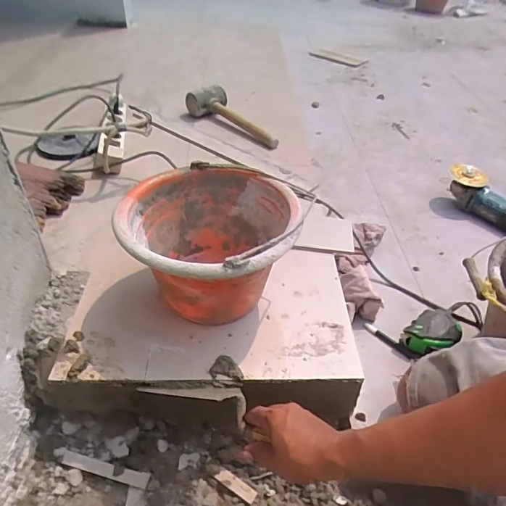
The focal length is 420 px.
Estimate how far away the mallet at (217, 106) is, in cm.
114.4
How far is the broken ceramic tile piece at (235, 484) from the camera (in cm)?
62.1
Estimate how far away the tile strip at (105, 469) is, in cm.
61.7
